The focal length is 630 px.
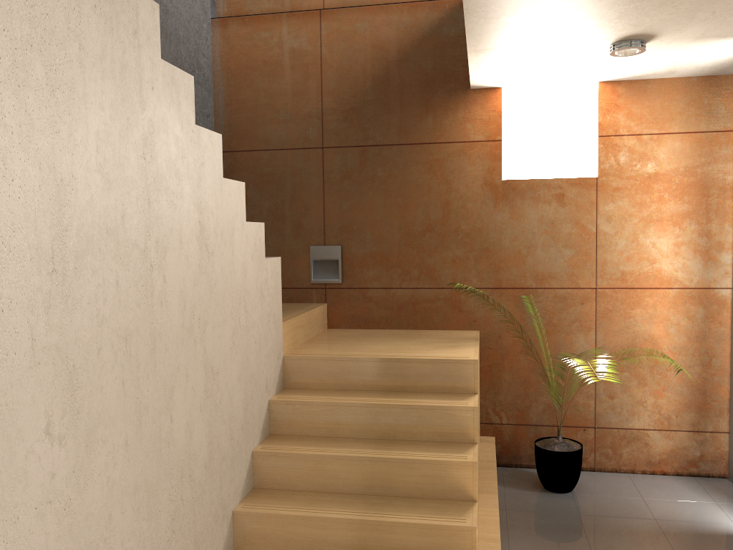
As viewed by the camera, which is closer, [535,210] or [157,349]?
[157,349]

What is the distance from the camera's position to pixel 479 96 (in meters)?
4.17

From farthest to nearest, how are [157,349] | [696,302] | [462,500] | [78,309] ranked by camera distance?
[696,302] → [462,500] → [157,349] → [78,309]

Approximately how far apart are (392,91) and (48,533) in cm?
341

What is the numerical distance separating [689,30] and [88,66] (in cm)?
270

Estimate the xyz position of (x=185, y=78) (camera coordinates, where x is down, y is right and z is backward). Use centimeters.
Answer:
(-72, -67, -234)

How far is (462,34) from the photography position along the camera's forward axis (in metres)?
4.16

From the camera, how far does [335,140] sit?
4359mm

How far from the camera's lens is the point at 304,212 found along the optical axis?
14.5 feet

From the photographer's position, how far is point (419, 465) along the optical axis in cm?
286

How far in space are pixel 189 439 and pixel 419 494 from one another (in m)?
1.10

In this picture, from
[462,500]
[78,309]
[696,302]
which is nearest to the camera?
[78,309]

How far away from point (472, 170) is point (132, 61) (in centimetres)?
263

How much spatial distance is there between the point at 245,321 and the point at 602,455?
8.65ft

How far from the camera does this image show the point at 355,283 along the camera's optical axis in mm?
4394

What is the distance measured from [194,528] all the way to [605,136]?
3285mm

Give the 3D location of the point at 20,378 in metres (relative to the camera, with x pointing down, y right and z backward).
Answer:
(0.25, -0.82, -1.50)

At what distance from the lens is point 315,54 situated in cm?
434

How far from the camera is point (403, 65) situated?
424 centimetres

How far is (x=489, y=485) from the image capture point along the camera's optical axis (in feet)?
11.3

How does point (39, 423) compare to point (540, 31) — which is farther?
point (540, 31)

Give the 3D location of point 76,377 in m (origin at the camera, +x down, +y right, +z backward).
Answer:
(0.28, -0.78, -1.71)

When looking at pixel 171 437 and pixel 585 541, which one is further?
pixel 585 541
